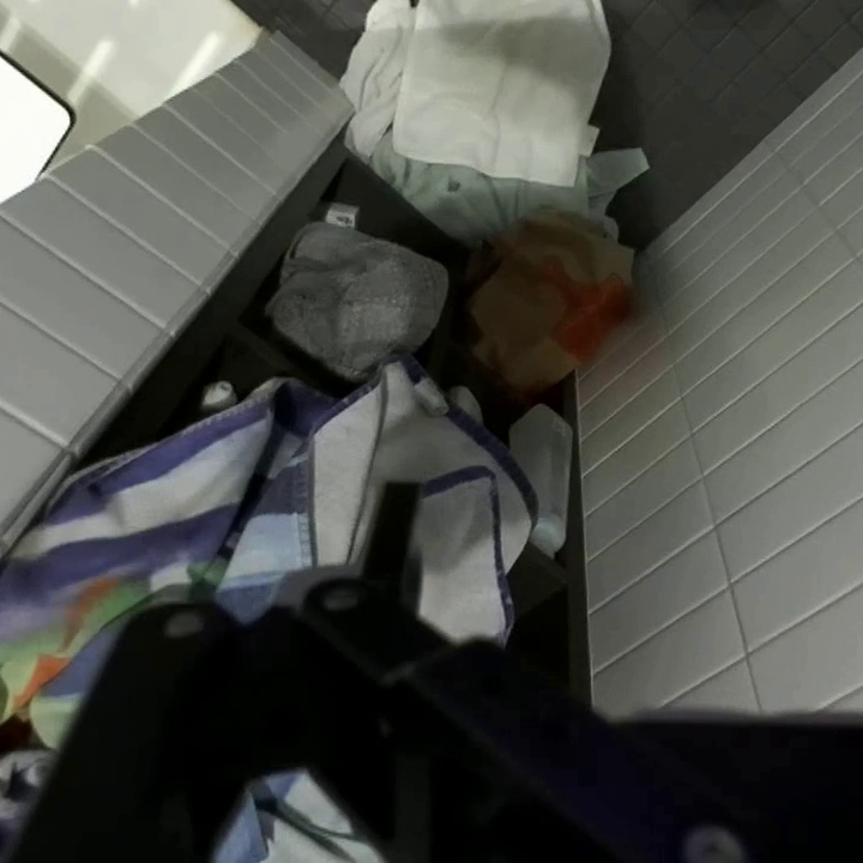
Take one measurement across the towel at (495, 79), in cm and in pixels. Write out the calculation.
Actual span ≈ 27.8 cm
Endpoints: (405, 64), (594, 97)
Span in pixels = √((594 - 405)² + (97 - 64)²) = 192 px
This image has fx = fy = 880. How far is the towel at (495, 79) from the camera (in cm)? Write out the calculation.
Distance = focal length × actual span / span in pixels = 880 × 27.8 / 192 = 127.4 cm
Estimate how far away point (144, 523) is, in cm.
50.4
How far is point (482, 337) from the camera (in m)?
1.192
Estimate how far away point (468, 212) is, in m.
1.336
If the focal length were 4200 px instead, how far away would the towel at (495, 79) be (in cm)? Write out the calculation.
Distance = focal length × actual span / span in pixels = 4200 × 27.8 / 192 = 608.1 cm
